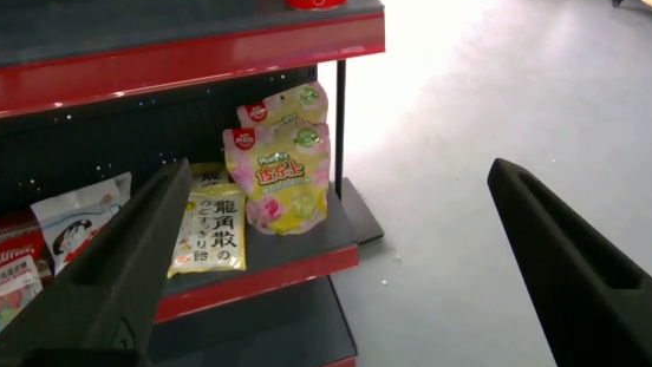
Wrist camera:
Query: Length of the straight line joining pixel (536, 28) and pixel (215, 364), in feet? Reply in plain English.
Result: That's roughly 8.4 feet.
Query: Length of the straight line joining pixel (432, 305) and pixel (421, 229), in feet? Reply in plain English.
Result: That's roughly 0.9 feet.
Query: Length of the straight line joining pixel (645, 235) and pixel (535, 351), in feet? Reply in plain English.
Result: That's roughly 2.3 feet.
Query: Estimate the camera's range to pixel (421, 229). I need it in feet. Reply in plain English.
Result: Pixel (421, 229) sits about 4.7 feet away.
Query: Estimate depth: pixel (535, 351). I need it in feet. Reply in plain English.
Result: 3.8 feet or so.
Query: Camera distance of pixel (645, 235), in feet? Reply in plain English.
Result: Depth: 4.8 feet.
